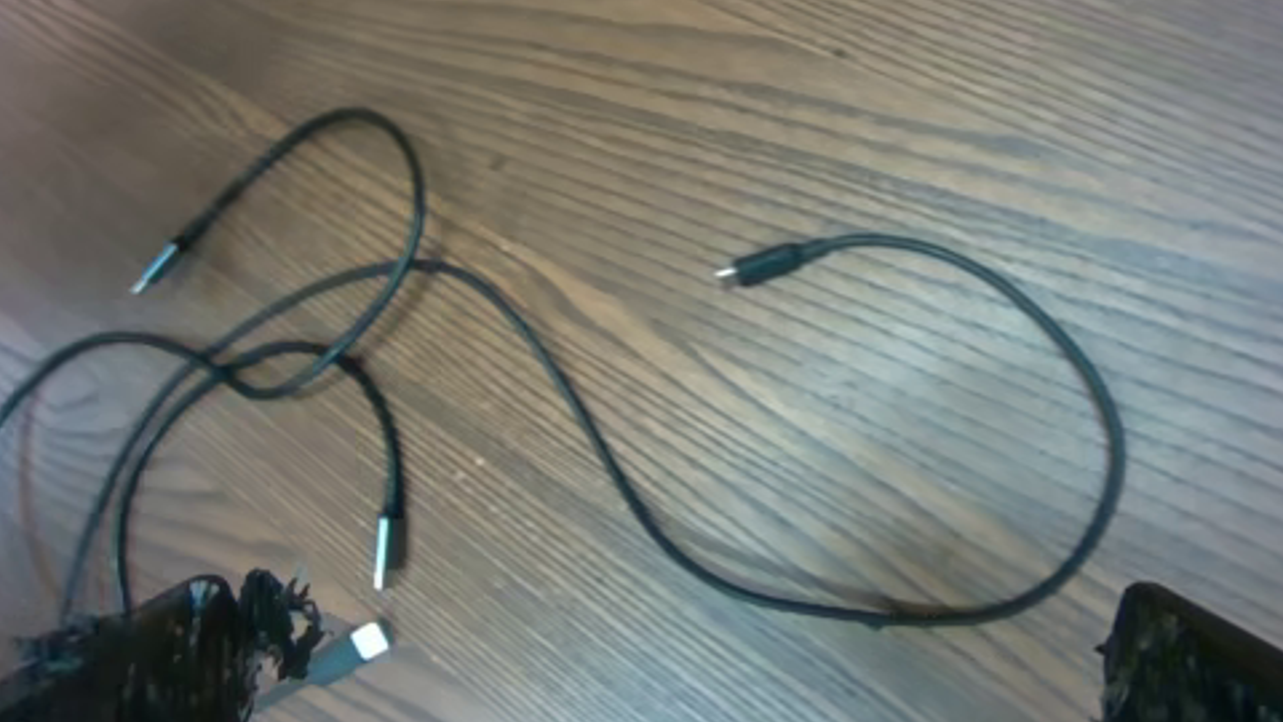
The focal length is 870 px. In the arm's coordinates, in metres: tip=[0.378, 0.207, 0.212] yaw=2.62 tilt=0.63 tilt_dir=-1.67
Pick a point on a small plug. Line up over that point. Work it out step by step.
Small plug: pixel (784, 258)
Where the gripper would land: (874, 492)
Gap right in the picture: about -0.029 m
Gap up in the picture: about 0.083 m
Picture right, in the arm's axes = (cos(yaw), sin(yaw)) = (cos(2.62), sin(2.62)) = (-0.867, 0.498)
Picture up, in the arm's axes = (-sin(yaw), cos(yaw)) = (-0.498, -0.867)
Move = gap right * picture right + gap up * picture up = -0.029 * (-0.867, 0.498) + 0.083 * (-0.498, -0.867) = (-0.016, -0.086) m
Target = tip + move = (0.378, 0.207) + (-0.016, -0.086) = (0.362, 0.121) m
Length of the move = sqrt((-0.016)^2 + (-0.086)^2) = 0.087 m
Lined up before moving (within 0.02 m)? 0.087 >= 0.02, so no
